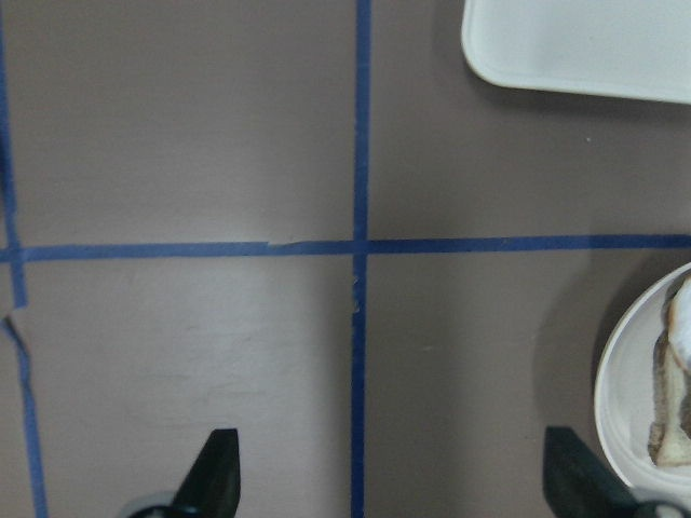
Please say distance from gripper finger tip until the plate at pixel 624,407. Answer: The gap is 257mm.
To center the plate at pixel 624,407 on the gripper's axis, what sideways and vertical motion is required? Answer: It's 177mm to the right and 62mm down.
